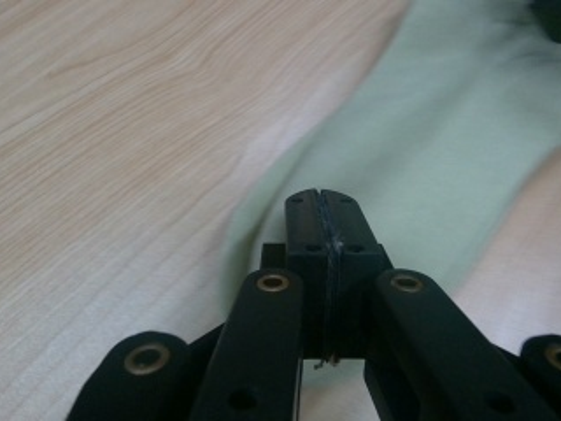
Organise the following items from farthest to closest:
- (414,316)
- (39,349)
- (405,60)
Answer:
1. (405,60)
2. (39,349)
3. (414,316)

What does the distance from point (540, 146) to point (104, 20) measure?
20.9 cm

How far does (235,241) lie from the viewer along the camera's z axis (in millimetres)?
137

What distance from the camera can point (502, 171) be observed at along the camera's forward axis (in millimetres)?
147

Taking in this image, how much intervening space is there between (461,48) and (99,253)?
0.567 ft

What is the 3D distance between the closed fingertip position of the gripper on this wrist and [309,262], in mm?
34

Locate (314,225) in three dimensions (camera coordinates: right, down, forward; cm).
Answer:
(0.8, 0.4, 9.0)

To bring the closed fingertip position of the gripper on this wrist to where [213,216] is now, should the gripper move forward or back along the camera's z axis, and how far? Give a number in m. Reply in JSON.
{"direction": "forward", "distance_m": 0.032}

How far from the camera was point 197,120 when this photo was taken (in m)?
0.163

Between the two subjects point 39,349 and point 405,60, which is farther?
point 405,60

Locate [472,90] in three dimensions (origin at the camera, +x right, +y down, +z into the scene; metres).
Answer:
(0.079, -0.050, 0.156)

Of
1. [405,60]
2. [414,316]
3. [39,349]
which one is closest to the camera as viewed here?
[414,316]

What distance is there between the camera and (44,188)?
151 mm

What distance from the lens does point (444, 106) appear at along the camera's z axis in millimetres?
151

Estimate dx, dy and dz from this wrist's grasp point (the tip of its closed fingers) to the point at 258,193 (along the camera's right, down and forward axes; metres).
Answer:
(-0.019, -0.013, 0.034)

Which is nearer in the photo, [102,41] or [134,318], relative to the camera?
[134,318]

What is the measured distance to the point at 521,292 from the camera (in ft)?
0.431

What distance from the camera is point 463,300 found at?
0.428 ft

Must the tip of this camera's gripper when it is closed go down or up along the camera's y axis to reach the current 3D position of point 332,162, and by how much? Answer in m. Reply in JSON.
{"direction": "up", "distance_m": 0.024}

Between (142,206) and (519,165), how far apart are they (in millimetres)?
148

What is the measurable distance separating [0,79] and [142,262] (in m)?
0.119

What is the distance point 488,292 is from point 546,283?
2.1cm

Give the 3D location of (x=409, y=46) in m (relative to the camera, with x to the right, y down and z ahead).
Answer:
(0.058, -0.074, 0.171)

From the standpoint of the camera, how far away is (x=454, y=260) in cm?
13.5

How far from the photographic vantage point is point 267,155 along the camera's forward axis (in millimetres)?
155

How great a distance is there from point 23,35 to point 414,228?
0.673ft

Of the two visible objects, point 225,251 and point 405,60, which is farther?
point 405,60
